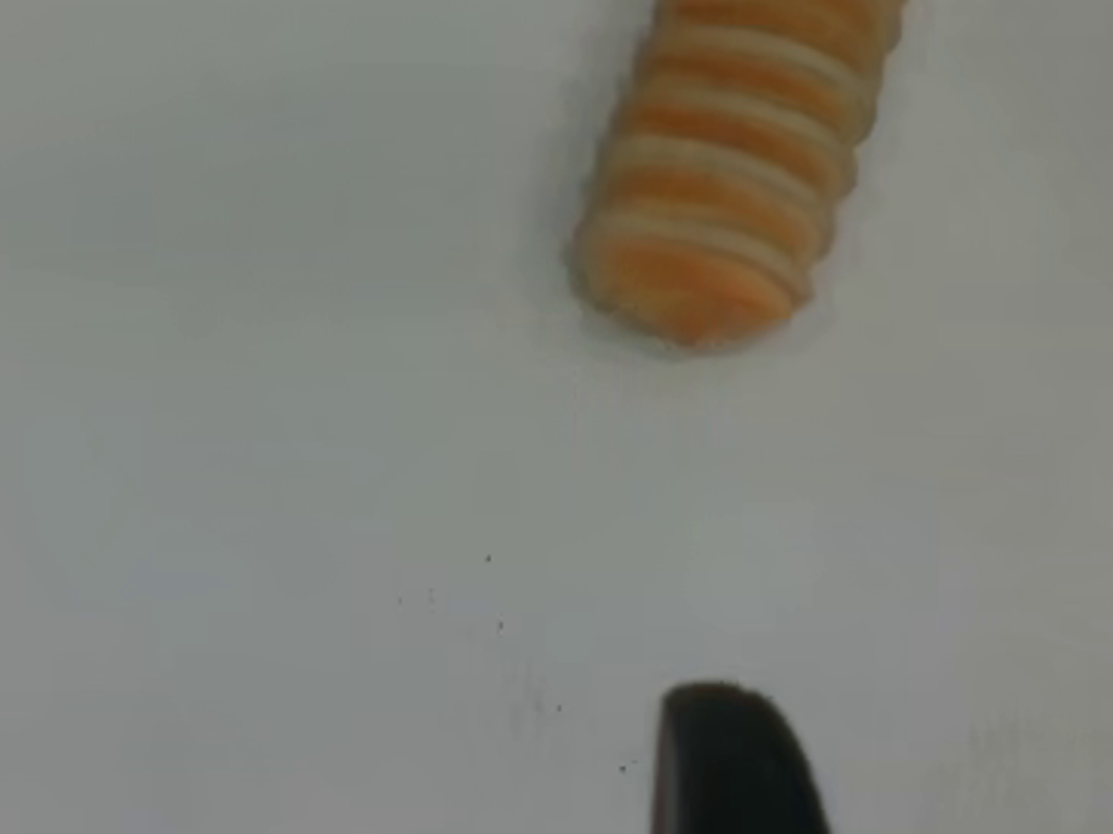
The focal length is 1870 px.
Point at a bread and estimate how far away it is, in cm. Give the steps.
Pixel: (755, 90)
Endpoints: (638, 53), (862, 138)
Size in pixels = sqrt((862 - 638)^2 + (138 - 53)^2) = 240 px
True size ≈ 6.3 cm
Depth = focal length * true size / size in pixels = 1870 * 6.3 / 240 = 49.1 cm
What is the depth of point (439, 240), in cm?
51.3
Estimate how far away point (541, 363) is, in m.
0.502
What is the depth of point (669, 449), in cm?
49.5
